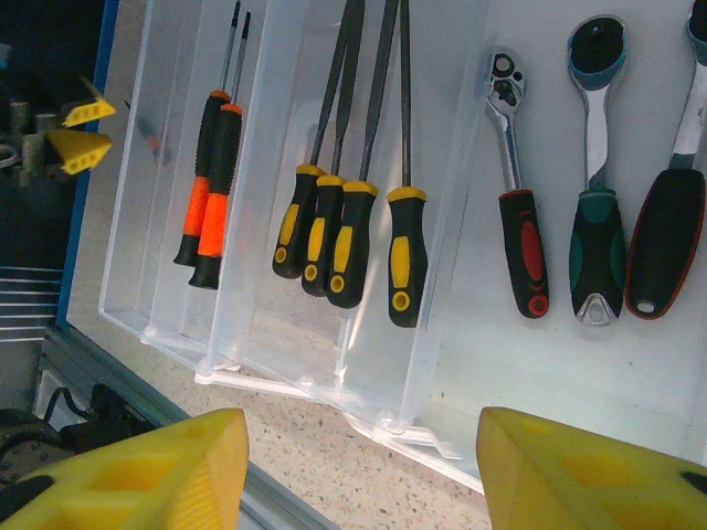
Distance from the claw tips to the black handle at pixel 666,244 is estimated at 0.169m.
